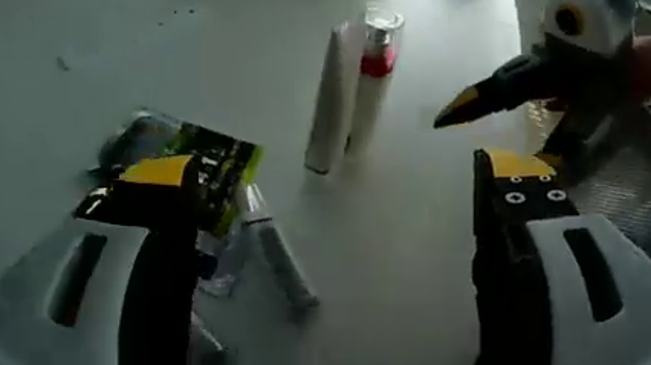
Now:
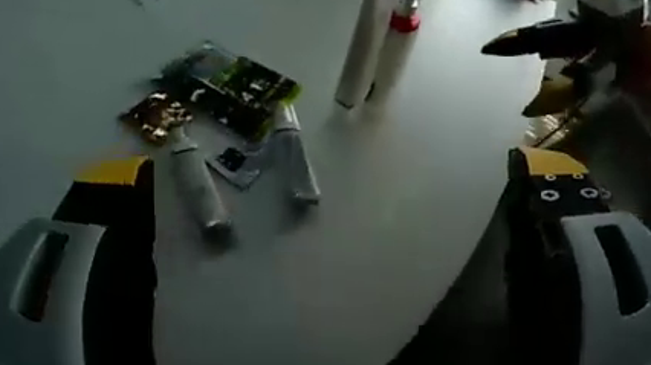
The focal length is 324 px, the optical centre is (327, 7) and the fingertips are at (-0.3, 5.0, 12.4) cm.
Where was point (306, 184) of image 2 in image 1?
[296, 285]
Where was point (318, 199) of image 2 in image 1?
[315, 301]
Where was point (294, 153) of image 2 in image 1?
[274, 250]
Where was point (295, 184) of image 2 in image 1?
[284, 287]
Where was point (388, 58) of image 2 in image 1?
[363, 107]
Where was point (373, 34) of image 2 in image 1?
[343, 86]
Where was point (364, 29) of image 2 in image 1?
[331, 82]
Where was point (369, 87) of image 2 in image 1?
[345, 143]
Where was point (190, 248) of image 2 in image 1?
out of view
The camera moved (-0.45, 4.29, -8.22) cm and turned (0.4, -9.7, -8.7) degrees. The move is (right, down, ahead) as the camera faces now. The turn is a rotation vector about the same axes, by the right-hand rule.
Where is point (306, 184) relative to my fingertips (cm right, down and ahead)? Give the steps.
Same point in image 1: (296, 285)
Lens distortion: too large to triangulate
Estimated depth ≈ 24.9 cm
Right of the camera ≈ -1.8 cm
Down from the camera ≈ 15.2 cm
Offset = (right, down, depth) − fingertips = (-1.8, 15.2, 24.9) − (-0.3, 5.0, 12.4) = (-1.5, 10.2, 12.5) cm
Is that point where the fingertips would close? no
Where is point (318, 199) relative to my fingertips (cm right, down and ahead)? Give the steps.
Same point in image 1: (315, 301)
Lens distortion: too large to triangulate
Estimated depth ≈ 23.8 cm
Right of the camera ≈ -0.7 cm
Down from the camera ≈ 16.1 cm
Offset = (right, down, depth) − fingertips = (-0.7, 16.1, 23.8) − (-0.3, 5.0, 12.4) = (-0.4, 11.1, 11.4) cm
Is that point where the fingertips would close? no
